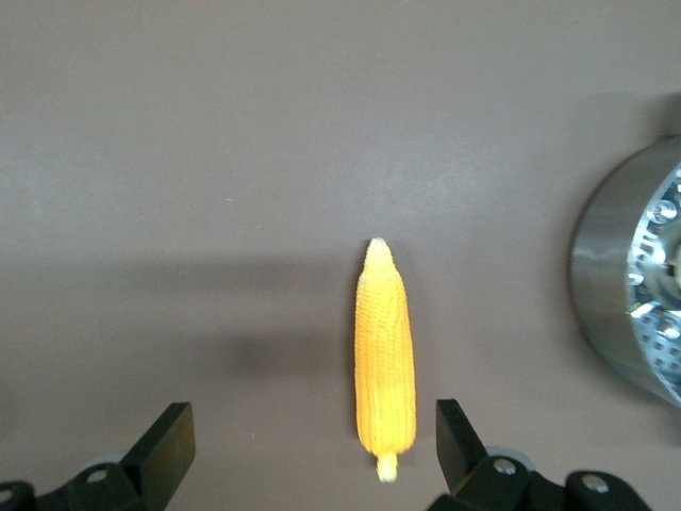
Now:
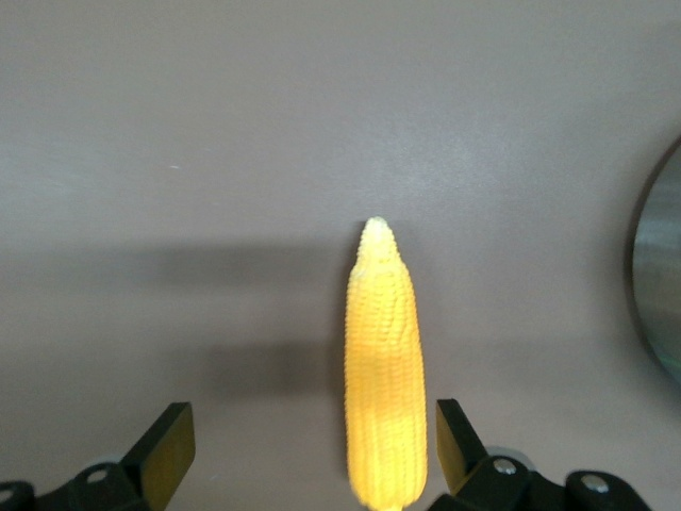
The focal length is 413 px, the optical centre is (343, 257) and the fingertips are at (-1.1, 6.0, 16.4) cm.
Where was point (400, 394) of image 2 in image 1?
[395, 367]
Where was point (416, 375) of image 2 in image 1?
[407, 354]
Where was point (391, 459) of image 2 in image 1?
[388, 416]
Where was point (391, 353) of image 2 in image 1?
[388, 337]
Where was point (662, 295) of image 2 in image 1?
[592, 297]
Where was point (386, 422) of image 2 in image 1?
[384, 388]
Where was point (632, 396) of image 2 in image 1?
[577, 376]
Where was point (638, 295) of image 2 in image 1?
[576, 297]
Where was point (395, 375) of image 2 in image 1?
[391, 353]
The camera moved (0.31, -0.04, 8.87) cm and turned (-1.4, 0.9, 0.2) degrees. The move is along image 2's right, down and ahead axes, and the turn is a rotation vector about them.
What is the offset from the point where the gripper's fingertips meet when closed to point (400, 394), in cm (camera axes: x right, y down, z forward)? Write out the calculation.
Match in image 1: (395, 367)
Lens distortion: small
Corrected for the turn = (395, 367) rotated by (1.4, -0.9, -0.2) degrees = (388, 356)
Parallax in y = 356 − 394 = -38 px
Pixels from centre = 356 − 257 = 99 px
Depth = (focal length × move down − pixels from centre × move ahead) / parallax = (413 × (-0.04) − 99 × 8.87) / (-38) = (-16.52 − 878.13) / (-38) = -894.65 / (-38) = 23.5 cm
Right of the camera = (x − centre x) × depth / focal length = (400 − 343) × 23.5 / 413 = 3.2 cm
Down from the camera = (y − centre y) × depth / focal length = (394 − 257) × 23.5 / 413 = 7.8 cm
Offset = (right, down, depth) − fingertips = (3.2, 7.8, 23.5) − (-1.1, 6.0, 16.4) = (4.3, 1.8, 7.1) cm
Between the fingers? no
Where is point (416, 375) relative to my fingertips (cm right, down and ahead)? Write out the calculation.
Match in image 1: (407, 354)
Lens distortion: small
Corrected for the turn = (407, 354) rotated by (1.4, -0.9, -0.2) degrees = (400, 343)
Parallax in y = 343 − 375 = -32 px
Pixels from centre = 343 − 257 = 86 px
Depth = (focal length × move down − pixels from centre × move ahead) / parallax = (413 × (-0.04) − 86 × 8.87) / (-32) = (-16.52 − 762.82) / (-32) = -779.34 / (-32) = 24.4 cm
Right of the camera = (x − centre x) × depth / focal length = (416 − 343) × 24.4 / 413 = 4.3 cm
Down from the camera = (y − centre y) × depth / focal length = (375 − 257) × 24.4 / 413 = 7.0 cm
Offset = (right, down, depth) − fingertips = (4.3, 7.0, 24.4) − (-1.1, 6.0, 16.4) = (5.4, 1.0, 8.0) cm
Between the fingers? no
